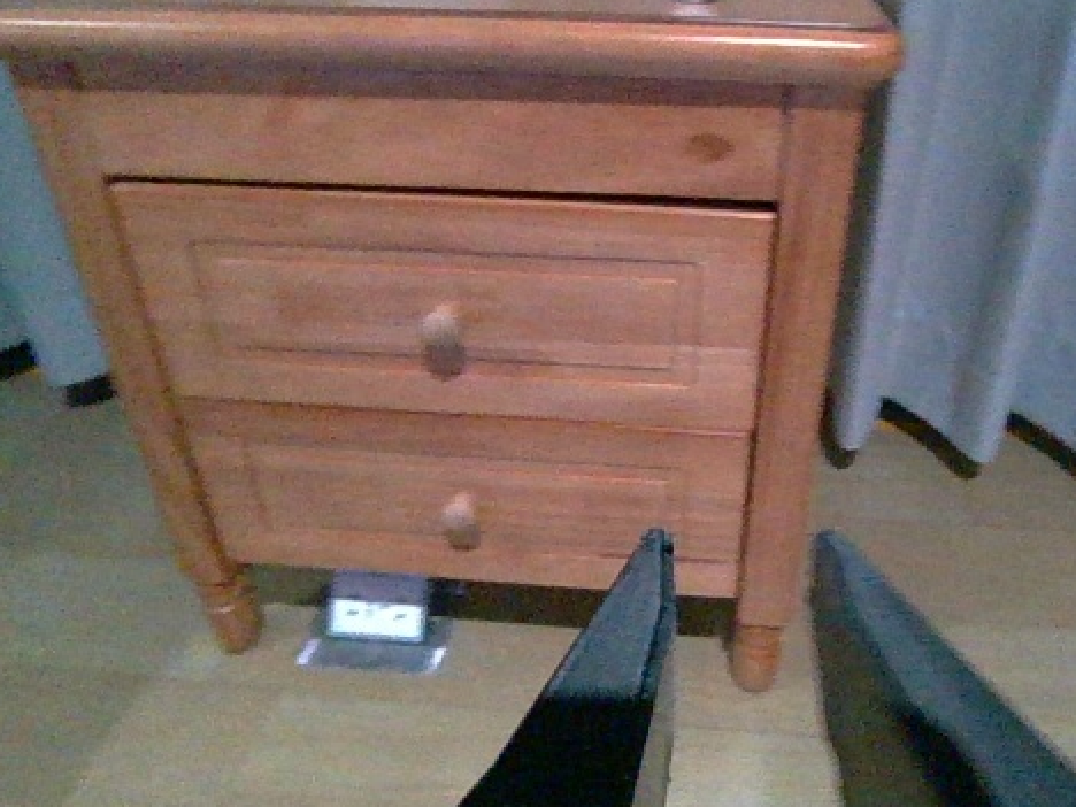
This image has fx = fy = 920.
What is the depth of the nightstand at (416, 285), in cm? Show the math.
Actual size ≈ 45.3 cm
Endpoints: (80, 260), (832, 317)
Apparent size = √((832 - 80)² + (317 - 260)²) = 754 px
Distance from the camera = focal length × actual size / apparent size = 920 × 45.3 / 754 = 55.3 cm
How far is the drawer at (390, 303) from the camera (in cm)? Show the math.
Actual size ≈ 38.1 cm
Endpoints: (143, 291), (761, 321)
Apparent size = √((761 - 143)² + (321 - 291)²) = 619 px
Distance from the camera = focal length × actual size / apparent size = 920 × 38.1 / 619 = 56.6 cm
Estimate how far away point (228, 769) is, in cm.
67.2
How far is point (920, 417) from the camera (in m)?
1.005
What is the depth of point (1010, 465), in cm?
99.5
